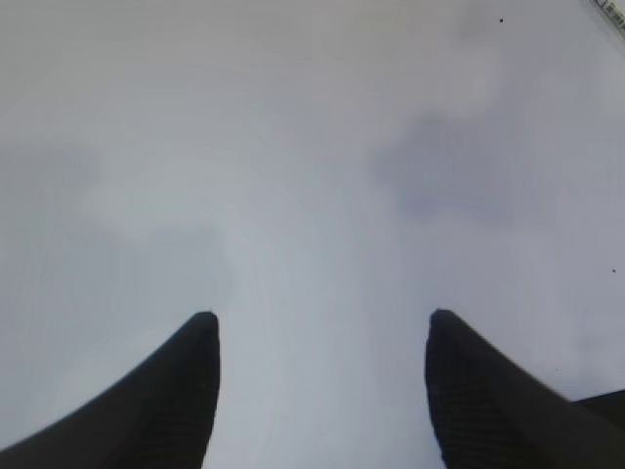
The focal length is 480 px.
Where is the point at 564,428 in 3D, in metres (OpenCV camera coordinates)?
(0.036, 0.030, 0.070)

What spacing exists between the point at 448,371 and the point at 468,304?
0.22 meters

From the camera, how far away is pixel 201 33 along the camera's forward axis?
35.0cm

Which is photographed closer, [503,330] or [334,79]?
[503,330]

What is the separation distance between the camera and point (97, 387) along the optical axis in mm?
320

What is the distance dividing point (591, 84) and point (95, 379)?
38.0 cm

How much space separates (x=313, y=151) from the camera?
32.9 cm

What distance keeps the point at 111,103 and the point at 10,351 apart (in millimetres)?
184

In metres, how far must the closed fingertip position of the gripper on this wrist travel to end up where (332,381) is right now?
0.20

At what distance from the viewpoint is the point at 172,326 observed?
32.1 centimetres

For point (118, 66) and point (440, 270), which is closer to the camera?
point (440, 270)

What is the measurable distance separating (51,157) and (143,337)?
145 millimetres

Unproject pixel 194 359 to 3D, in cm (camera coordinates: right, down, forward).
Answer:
(-2.4, 2.8, 9.7)

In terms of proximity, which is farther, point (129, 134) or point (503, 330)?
point (129, 134)

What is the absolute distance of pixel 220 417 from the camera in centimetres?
30.9

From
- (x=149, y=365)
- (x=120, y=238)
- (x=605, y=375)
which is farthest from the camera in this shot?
(x=120, y=238)

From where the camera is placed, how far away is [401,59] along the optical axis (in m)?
0.33

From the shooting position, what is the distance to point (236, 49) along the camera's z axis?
34.5 centimetres

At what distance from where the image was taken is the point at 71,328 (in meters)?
0.33

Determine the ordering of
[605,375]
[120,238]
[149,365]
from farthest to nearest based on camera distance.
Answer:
1. [120,238]
2. [605,375]
3. [149,365]

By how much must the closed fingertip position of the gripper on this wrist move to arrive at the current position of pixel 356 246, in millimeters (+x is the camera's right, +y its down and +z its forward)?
(27, -13, 197)

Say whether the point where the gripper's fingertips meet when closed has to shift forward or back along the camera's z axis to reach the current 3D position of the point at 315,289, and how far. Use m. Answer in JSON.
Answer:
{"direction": "forward", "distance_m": 0.195}

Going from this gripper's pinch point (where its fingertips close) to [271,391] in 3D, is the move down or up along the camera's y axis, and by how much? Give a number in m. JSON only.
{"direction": "down", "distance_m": 0.079}

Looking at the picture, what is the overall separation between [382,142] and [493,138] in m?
0.07

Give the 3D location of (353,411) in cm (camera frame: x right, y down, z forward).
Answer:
(2.5, 12.1, 30.3)

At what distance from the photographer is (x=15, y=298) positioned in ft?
1.10

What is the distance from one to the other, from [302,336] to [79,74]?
0.25m
